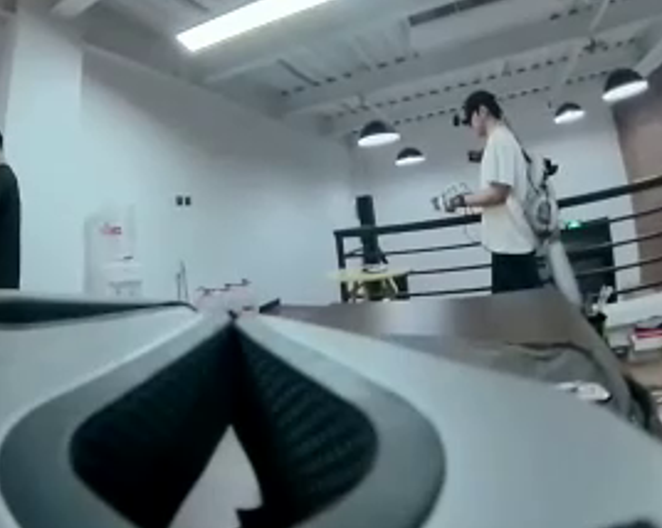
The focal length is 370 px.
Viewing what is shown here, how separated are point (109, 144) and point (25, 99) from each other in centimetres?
83.7

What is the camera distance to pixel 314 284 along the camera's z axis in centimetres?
592.7

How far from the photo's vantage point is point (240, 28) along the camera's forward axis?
6.419 feet

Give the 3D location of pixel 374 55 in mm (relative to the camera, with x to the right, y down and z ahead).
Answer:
(641, -2469, 4134)

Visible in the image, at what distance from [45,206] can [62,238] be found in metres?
0.260

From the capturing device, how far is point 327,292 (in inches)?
240.60

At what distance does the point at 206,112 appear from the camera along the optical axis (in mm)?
3440

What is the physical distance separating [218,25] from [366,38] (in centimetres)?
228.5

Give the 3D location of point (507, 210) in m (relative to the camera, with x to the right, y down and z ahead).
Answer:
(0.866, -0.216, 1.842)

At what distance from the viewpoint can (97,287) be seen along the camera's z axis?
2.315 m

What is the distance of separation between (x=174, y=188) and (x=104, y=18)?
5.352 feet

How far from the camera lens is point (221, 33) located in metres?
1.983

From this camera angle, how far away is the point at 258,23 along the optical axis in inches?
76.21

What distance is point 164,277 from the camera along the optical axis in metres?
3.035

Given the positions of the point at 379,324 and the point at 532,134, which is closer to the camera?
the point at 379,324

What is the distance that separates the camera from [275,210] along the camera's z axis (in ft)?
15.797

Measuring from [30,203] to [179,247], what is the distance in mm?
1504

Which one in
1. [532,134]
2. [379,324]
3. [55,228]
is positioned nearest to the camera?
[379,324]

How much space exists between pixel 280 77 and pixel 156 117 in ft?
7.008

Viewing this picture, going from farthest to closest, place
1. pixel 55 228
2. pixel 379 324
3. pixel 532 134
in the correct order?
pixel 532 134
pixel 55 228
pixel 379 324

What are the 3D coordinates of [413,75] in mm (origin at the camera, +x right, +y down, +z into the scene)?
(1146, -2272, 4351)

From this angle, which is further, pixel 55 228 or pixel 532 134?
pixel 532 134
